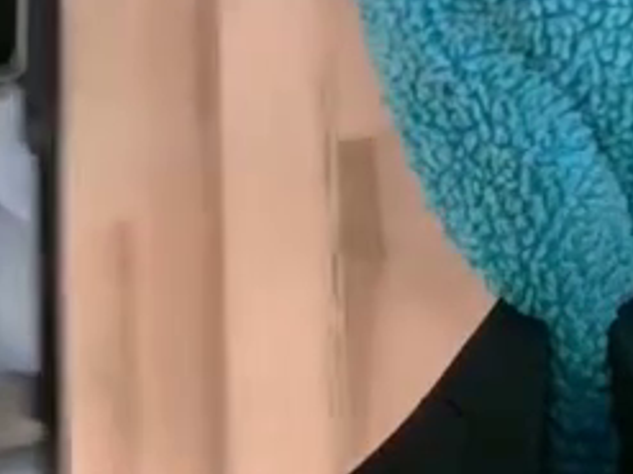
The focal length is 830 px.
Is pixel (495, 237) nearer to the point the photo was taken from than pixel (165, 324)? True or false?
True
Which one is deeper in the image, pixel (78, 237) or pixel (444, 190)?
pixel (78, 237)
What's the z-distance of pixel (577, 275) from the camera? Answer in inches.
3.7
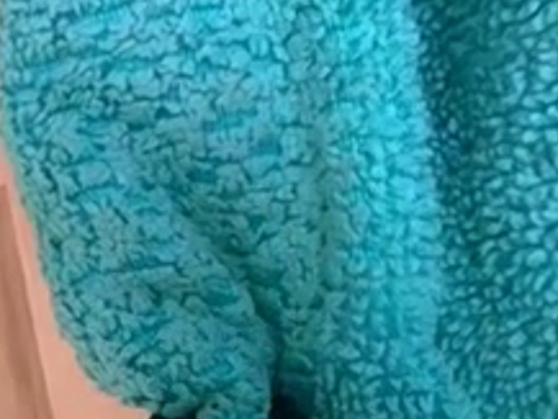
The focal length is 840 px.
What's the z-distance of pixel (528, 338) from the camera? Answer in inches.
4.1
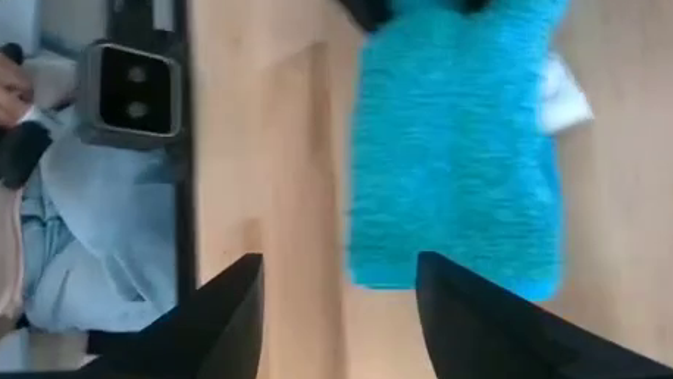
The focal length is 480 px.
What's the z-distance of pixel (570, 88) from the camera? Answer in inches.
5.2
